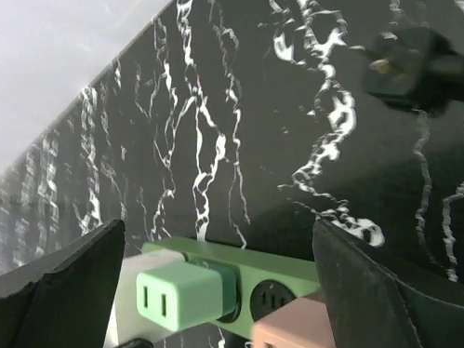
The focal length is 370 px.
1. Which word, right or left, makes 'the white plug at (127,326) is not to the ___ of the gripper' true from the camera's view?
right
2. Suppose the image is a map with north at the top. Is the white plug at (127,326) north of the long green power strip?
no
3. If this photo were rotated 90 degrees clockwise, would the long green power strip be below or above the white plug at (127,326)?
below
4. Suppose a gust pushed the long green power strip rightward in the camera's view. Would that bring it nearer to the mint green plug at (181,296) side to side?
no
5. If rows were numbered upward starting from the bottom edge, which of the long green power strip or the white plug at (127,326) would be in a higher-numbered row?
the long green power strip
